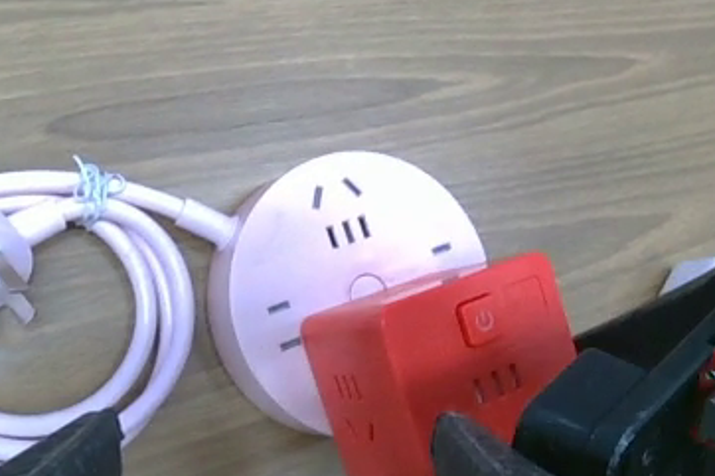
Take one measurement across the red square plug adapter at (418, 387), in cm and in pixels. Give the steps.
Real size ≈ 7.8 cm
Opposite edges: (329, 417), (571, 336)
Size in the image = sqrt((571 - 329)^2 + (417 - 336)^2) = 255 px
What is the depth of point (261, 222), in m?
0.25
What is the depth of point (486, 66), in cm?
32.3
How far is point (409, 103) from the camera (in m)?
0.31
